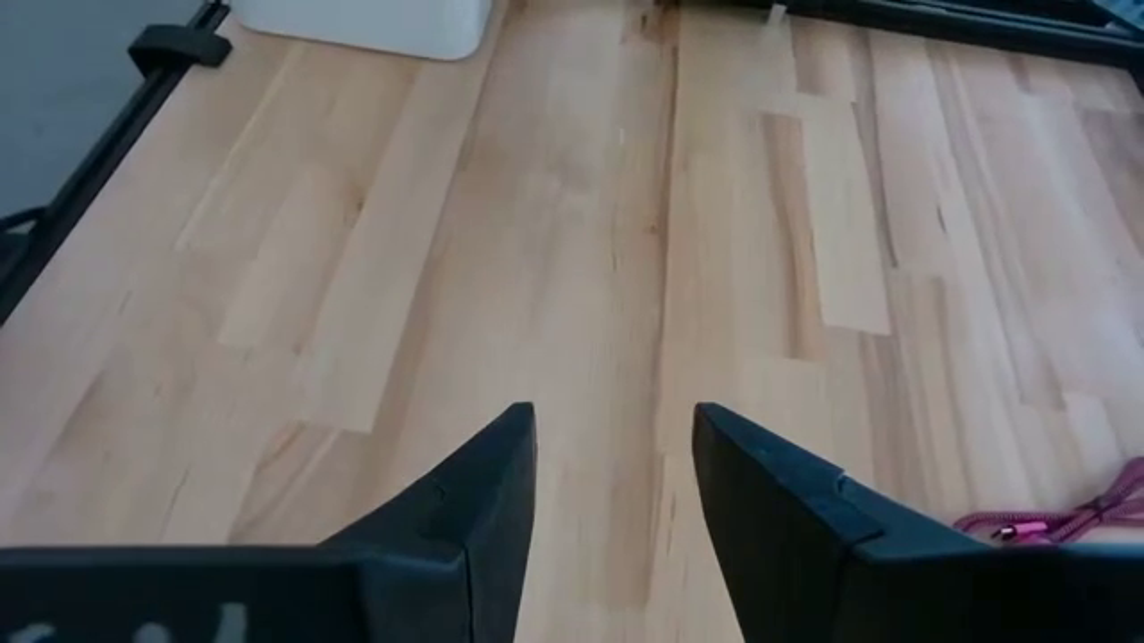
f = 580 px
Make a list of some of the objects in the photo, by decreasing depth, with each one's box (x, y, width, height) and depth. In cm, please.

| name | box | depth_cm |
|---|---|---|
| black metal rail | [0, 2, 229, 323] | 30.9 |
| pink braided cable | [955, 457, 189, 88] | 28.4 |

